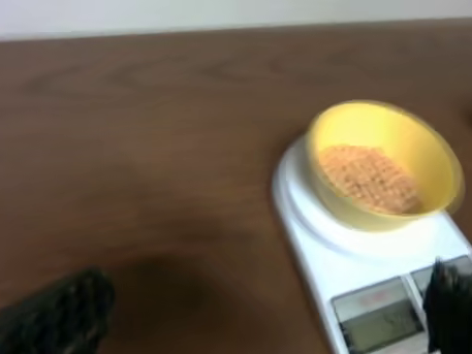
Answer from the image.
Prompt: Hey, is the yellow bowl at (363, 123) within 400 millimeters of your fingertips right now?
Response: yes

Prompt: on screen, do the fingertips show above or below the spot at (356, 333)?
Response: above

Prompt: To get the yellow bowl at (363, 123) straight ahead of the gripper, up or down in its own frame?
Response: down

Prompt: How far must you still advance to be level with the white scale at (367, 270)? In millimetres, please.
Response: 129

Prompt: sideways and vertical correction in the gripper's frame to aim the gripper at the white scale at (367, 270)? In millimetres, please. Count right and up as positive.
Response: 75, -114

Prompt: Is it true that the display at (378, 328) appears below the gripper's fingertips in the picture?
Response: yes

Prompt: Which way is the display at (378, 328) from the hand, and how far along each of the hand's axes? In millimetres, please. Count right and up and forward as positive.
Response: 76, -134, 92

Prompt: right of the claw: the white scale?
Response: yes

